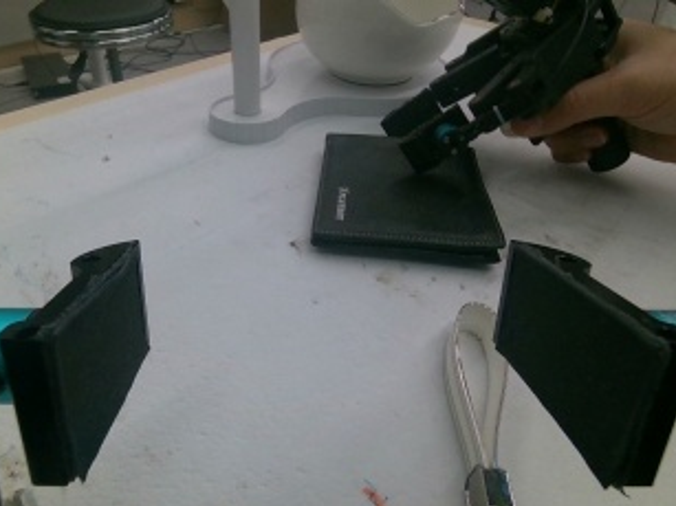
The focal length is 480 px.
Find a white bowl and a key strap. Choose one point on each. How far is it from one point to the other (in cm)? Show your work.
White bowl: at (375, 34), depth ≈ 35.3 cm
Key strap: at (476, 386), depth ≈ 19.6 cm
Gap across the image ≈ 22.1 cm
Depth gap = 35.3 − 19.6 = 15.7 cm
Straight-line distance = √(gap across the image² + depth gap²) = √(22.1² + 15.7²) = 27.1 cm
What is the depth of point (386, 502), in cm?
16.1
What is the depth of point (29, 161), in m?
0.325
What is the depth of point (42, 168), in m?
0.319
